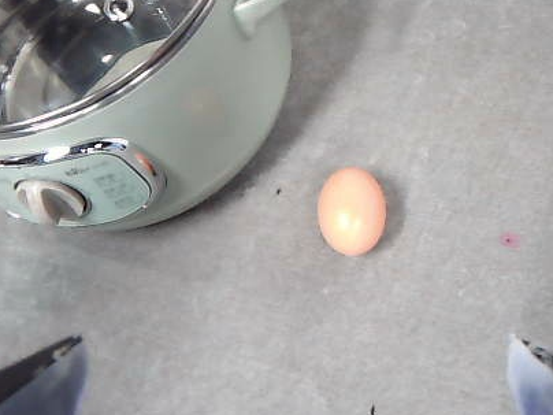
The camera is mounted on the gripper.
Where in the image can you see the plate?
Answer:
I'd need a view that shows the plate, and this one doesn't.
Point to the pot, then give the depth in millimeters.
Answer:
<212, 84>, 354 mm
